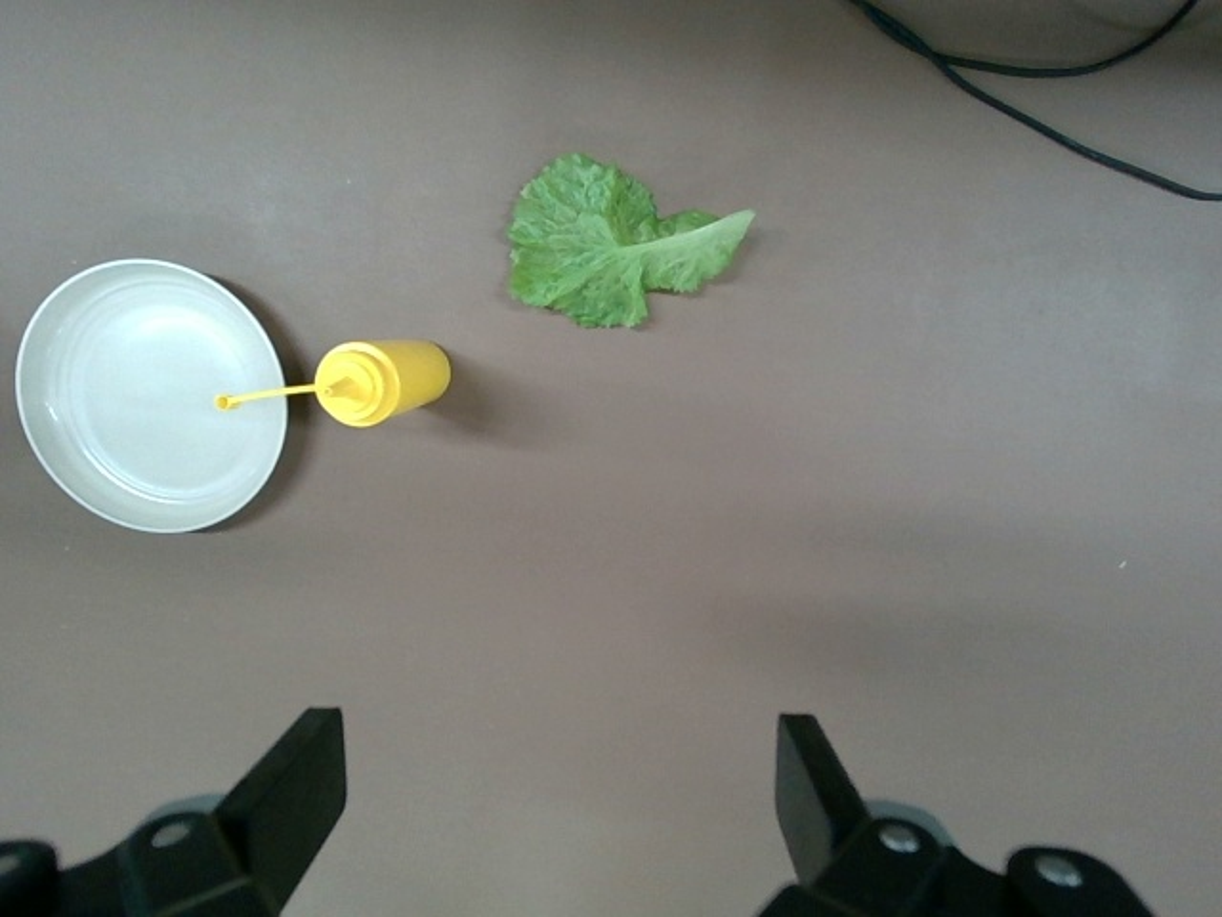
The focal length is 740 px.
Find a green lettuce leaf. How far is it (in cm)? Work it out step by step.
Position in the image: (592, 249)
Edges: (511, 216), (705, 281)
Apparent span = √((705 − 511)² + (281 − 216)²) = 205 px
Actual span ≈ 14.4 cm
Distance = focal length × actual span / apparent span = 740 × 14.4 / 205 = 52.0 cm
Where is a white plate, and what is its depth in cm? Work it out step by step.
Position in the image: (128, 354)
Edges: (151, 260), (151, 530)
Apparent span = 530 − 260 = 270 px
Actual span ≈ 19.8 cm
Distance = focal length × actual span / apparent span = 740 × 19.8 / 270 = 54.3 cm
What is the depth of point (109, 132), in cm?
52.9
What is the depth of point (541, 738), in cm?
59.9
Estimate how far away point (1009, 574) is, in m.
0.57
